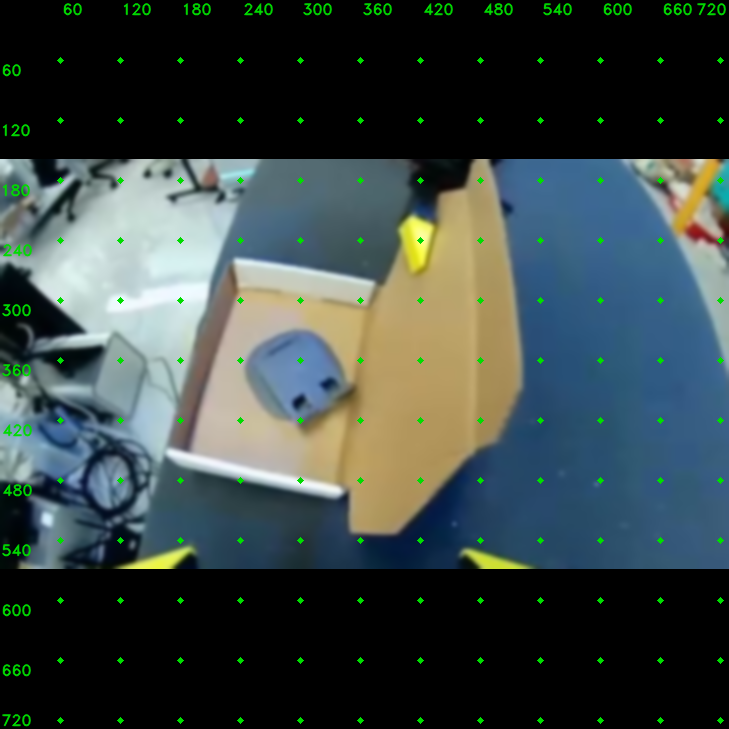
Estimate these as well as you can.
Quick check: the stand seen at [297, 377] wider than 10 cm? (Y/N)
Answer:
N
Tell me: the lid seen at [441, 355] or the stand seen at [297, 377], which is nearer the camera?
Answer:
the lid
